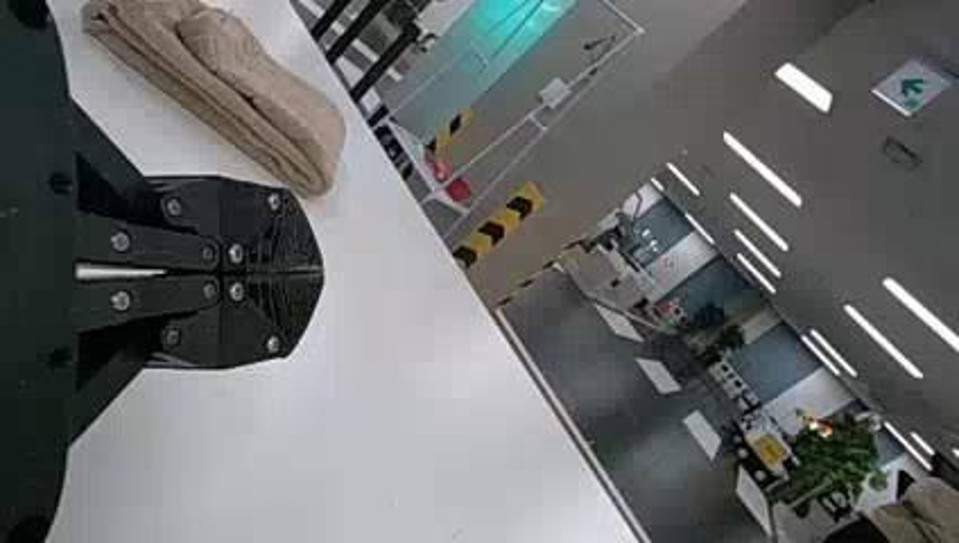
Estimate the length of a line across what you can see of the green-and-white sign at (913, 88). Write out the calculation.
True size ~ 23.1 cm
Opposite edges: (897, 69), (926, 105)
Size in pixels = sqrt((926 - 897)**2 + (105 - 69)**2) = 46 px
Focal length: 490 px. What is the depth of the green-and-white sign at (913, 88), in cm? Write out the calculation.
Depth = focal length * true size / size in pixels = 490 * 23.1 / 46 = 246.1 cm
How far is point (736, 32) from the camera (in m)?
2.198
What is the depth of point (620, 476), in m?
3.178
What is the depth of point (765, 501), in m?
6.949
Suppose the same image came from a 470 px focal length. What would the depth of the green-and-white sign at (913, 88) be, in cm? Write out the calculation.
Depth = focal length * true size / size in pixels = 470 * 23.1 / 46 = 236.0 cm
